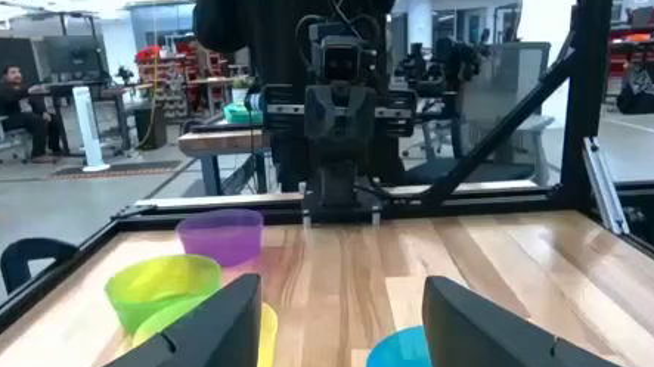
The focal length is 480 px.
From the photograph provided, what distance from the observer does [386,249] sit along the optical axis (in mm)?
634

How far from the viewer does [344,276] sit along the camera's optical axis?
22.33 inches

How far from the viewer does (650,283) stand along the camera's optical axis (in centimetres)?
50.9

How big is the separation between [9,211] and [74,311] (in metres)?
4.052

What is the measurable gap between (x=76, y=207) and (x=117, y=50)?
2.225m

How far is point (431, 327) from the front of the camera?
0.099m

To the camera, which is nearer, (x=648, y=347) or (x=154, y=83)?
(x=648, y=347)

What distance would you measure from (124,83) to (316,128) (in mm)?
5189

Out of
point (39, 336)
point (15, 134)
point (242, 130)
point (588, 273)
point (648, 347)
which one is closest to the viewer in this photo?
point (648, 347)

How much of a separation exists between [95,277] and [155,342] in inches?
23.66

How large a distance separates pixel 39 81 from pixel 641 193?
5860 millimetres

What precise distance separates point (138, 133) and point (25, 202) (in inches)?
64.40

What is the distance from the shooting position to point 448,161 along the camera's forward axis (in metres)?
2.449

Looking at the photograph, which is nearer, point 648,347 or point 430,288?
point 430,288

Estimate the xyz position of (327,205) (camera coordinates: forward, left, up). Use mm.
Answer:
(754, 1, -36)

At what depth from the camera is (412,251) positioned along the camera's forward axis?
623 mm

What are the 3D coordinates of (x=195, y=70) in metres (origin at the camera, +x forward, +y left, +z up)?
(5.395, 1.476, 1.267)

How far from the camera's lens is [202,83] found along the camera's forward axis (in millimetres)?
5377

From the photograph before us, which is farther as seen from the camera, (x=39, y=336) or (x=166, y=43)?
(x=166, y=43)

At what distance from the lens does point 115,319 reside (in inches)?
19.36

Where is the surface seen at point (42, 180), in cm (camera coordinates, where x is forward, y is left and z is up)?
(480.2, 294.0, 3.1)

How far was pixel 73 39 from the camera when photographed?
16.478 feet

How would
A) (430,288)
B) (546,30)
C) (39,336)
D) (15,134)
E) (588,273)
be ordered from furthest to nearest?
(15,134) > (546,30) > (588,273) > (39,336) > (430,288)
